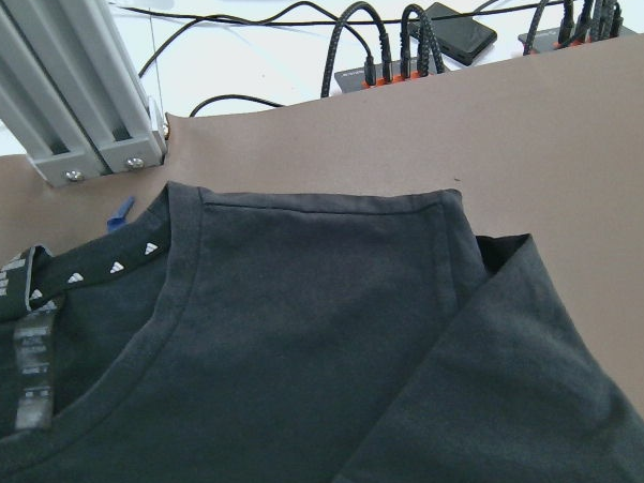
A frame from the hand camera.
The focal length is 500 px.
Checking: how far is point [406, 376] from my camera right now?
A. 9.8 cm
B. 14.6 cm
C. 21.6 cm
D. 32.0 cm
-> C.
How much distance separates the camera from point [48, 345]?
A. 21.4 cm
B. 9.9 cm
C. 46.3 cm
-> A.
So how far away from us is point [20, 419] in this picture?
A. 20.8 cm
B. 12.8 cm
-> A.
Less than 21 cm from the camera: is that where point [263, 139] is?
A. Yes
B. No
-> B.
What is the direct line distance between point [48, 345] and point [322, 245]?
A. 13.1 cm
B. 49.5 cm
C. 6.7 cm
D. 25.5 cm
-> A.
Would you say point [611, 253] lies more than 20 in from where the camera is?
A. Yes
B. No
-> B.
